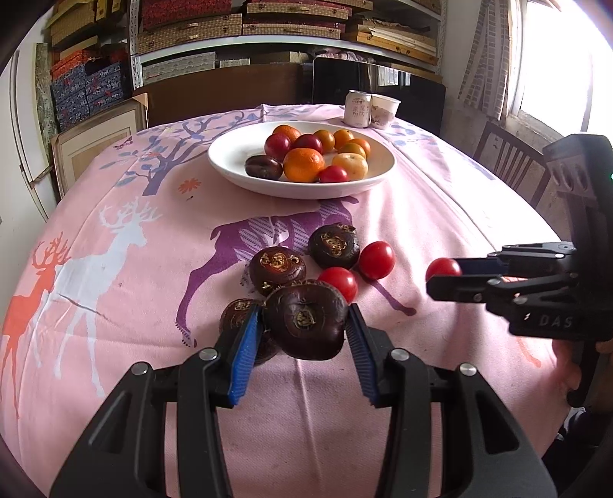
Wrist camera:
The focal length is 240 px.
Query: Suppose you list the objects from nearest to farthest relative to the camera. Is the dark fruit at 305,315 listed earlier than the red tomato at 377,258?
Result: yes
Query: In a nearest-first ordering of the red tomato at 377,258 and the dark fruit at 305,315 by distance from the camera, would placing the dark fruit at 305,315 first be correct or wrong?
Result: correct
